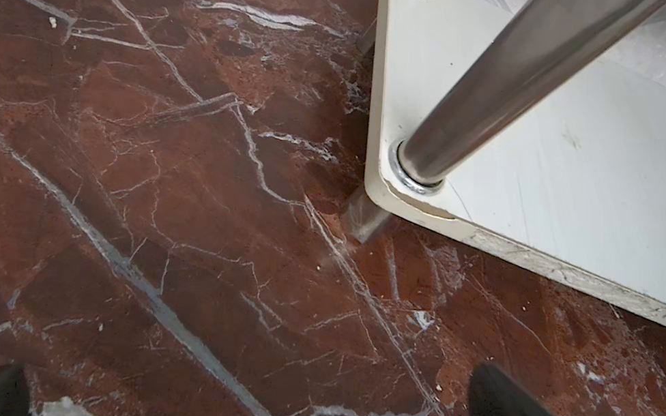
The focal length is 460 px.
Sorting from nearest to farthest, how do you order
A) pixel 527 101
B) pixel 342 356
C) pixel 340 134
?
pixel 527 101
pixel 342 356
pixel 340 134

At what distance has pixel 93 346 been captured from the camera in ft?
0.66

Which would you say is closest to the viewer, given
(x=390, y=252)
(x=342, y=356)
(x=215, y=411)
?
(x=215, y=411)

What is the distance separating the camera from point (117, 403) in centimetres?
19.7

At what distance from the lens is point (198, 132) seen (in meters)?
0.27

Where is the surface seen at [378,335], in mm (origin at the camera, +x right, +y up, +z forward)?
(21, -62, 270)

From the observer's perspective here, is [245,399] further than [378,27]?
No

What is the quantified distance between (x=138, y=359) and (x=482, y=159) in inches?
7.86

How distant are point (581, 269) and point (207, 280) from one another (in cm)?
18.9

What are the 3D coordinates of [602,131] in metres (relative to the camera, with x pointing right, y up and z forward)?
(0.174, 0.051, 0.337)

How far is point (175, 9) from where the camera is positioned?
30.5 cm

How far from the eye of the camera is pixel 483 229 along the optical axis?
24.5cm

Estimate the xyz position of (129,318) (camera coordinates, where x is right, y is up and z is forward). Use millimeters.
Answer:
(-96, -48, 212)

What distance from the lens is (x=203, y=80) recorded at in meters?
0.29

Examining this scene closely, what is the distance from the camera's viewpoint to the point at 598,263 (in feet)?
0.89

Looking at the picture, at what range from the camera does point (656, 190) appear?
1.080ft

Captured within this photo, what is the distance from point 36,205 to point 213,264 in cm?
9.4

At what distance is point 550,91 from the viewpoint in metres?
0.18

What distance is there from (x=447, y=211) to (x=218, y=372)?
5.12 inches

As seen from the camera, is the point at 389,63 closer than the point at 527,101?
No

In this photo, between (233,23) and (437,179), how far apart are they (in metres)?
0.19

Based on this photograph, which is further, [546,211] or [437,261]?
[437,261]

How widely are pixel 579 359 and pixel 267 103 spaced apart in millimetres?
243
